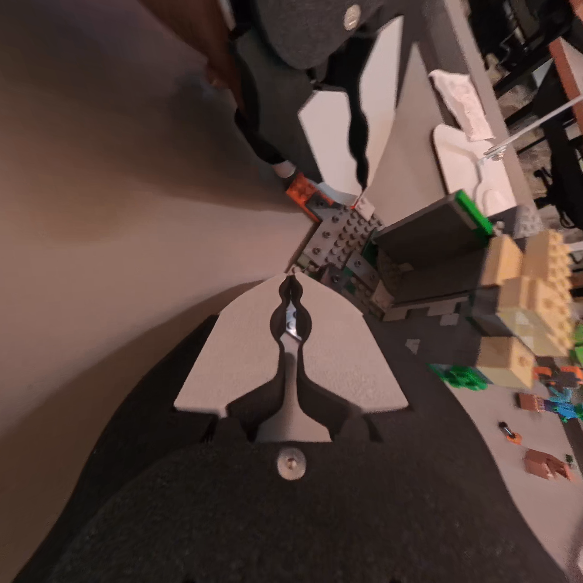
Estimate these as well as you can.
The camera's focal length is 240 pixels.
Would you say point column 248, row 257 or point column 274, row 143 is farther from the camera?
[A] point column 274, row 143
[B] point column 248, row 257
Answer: B
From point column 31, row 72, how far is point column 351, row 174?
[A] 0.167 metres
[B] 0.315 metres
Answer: A
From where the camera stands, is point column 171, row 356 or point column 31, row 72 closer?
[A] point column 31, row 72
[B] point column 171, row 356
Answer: B
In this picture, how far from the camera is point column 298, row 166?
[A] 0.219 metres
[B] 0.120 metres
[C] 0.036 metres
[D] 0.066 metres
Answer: B
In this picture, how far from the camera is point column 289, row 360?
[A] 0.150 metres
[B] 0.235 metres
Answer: A
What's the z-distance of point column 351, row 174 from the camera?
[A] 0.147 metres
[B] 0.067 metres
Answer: A
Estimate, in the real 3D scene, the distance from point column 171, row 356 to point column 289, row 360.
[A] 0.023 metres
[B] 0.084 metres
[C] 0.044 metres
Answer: B
